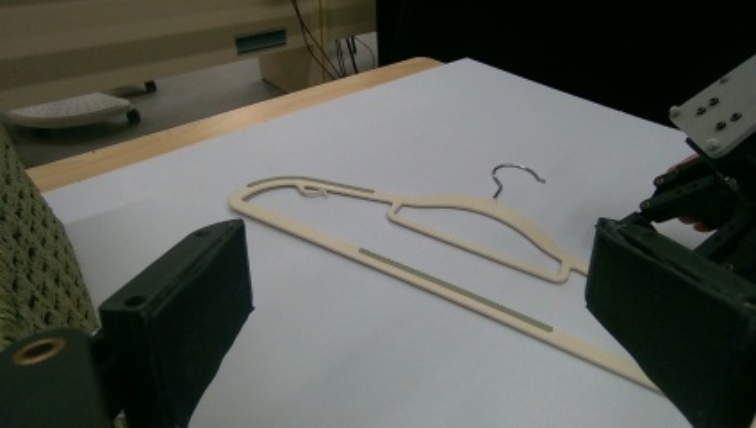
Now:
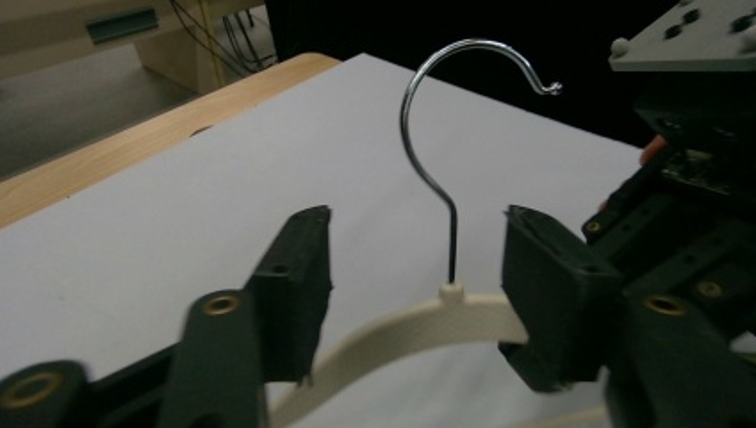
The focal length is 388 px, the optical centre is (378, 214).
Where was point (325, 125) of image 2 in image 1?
[437, 101]
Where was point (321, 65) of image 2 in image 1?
[427, 65]
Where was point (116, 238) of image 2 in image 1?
[298, 146]
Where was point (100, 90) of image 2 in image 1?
[228, 94]
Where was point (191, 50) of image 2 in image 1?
[306, 66]
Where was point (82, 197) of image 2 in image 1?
[274, 123]
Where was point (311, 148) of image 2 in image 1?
[426, 113]
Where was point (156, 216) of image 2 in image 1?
[321, 138]
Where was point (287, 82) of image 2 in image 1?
[405, 75]
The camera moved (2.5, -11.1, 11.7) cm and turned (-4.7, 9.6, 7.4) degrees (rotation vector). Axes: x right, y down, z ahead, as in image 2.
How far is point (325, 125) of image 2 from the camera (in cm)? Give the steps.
Match in image 1: (437, 101)
Lens distortion: small
With the camera's turn undone = (437, 101) rotated by (4.7, -9.6, -7.4) degrees = (355, 64)
Parallax in y = 64 − 125 = -61 px
Pixels from centre = 64 − 214 = -150 px
Depth = (focal length × move down − pixels from centre × move ahead) ÷ parallax = (388 × (-11.1) − (-150) × 11.7) ÷ (-61) = (-4306.8 − (-1755)) ÷ (-61) = -2551.8 ÷ (-61) = 41.8 cm
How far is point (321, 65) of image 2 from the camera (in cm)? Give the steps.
Match in image 1: (427, 65)
Lens distortion: small
With the camera's turn undone = (427, 65) rotated by (4.7, -9.6, -7.4) degrees = (340, 27)
Parallax in y = 27 − 65 = -38 px
Pixels from centre = 27 − 214 = -187 px
Depth = (focal length × move down − pixels from centre × move ahead) ÷ parallax = (388 × (-11.1) − (-187) × 11.7) ÷ (-38) = (-4306.8 − (-2187.9)) ÷ (-38) = -2118.9 ÷ (-38) = 55.8 cm
